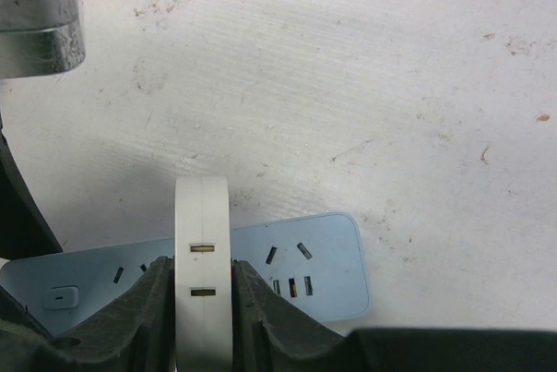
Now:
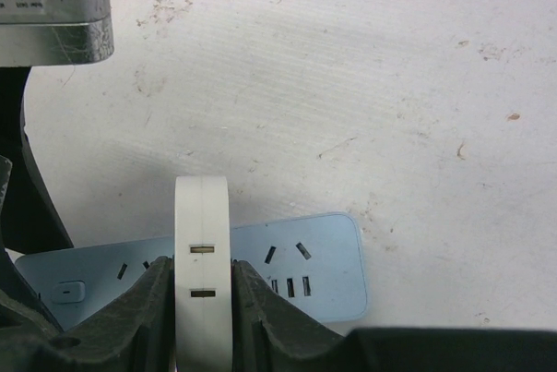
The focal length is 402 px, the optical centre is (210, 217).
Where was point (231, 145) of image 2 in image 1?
[238, 147]
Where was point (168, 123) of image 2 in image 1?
[170, 123]
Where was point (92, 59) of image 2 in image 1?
moved
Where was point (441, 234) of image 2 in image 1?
[463, 245]
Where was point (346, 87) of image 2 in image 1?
[361, 84]
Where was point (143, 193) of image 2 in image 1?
[145, 198]
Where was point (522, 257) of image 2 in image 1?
[550, 269]
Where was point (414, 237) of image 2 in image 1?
[434, 248]
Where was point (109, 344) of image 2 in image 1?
on the gripper
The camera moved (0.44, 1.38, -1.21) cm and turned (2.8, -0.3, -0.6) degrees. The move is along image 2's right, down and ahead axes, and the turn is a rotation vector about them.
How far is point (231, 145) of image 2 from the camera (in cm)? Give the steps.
Same point in image 1: (238, 147)
Lens distortion: small
Corrected for the turn = (238, 147) rotated by (-2.8, 0.3, 0.6) degrees = (241, 167)
Disparity in y = 167 − 145 = 22 px
Pixels from centre = 167 − 217 = -50 px
Depth = (focal length × move down − pixels from centre × move ahead) / disparity = (402 × 1.38 − (-50) × (-1.21)) / 22 = (554.76 − 60.5) / 22 = 494.26 / 22 = 22.5 cm
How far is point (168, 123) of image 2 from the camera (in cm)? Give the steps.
Same point in image 1: (170, 123)
Lens distortion: small
Corrected for the turn = (170, 123) rotated by (-2.8, 0.3, 0.6) degrees = (173, 143)
Disparity in y = 143 − 123 = 20 px
Pixels from centre = 143 − 217 = -74 px
Depth = (focal length × move down − pixels from centre × move ahead) / disparity = (402 × 1.38 − (-74) × (-1.21)) / 20 = (554.76 − 89.54) / 20 = 465.22 / 20 = 23.3 cm
